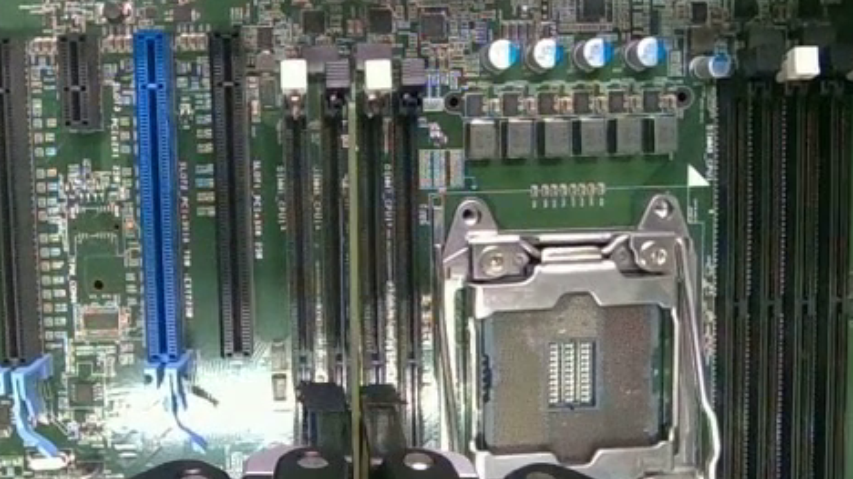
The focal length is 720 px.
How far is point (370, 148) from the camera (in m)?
0.20
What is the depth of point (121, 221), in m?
0.21
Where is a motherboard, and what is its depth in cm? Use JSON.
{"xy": [219, 173], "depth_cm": 20.3}
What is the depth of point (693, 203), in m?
0.21
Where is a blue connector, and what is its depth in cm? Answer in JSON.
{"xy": [17, 383], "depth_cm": 19.4}
